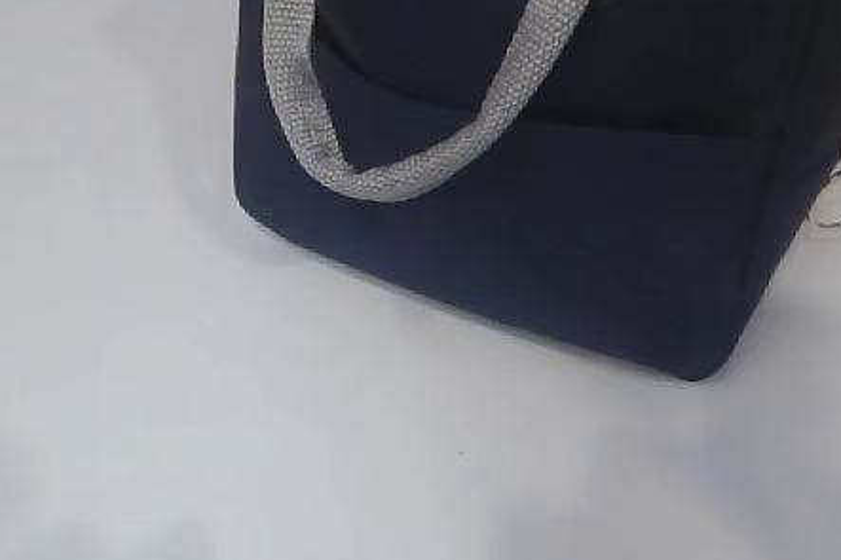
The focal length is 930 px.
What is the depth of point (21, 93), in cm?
42.7
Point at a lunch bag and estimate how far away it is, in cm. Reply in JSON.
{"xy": [579, 211], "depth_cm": 30.8}
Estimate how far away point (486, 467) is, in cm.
33.3
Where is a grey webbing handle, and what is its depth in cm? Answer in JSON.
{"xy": [388, 179], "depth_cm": 28.2}
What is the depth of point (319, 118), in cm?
28.8
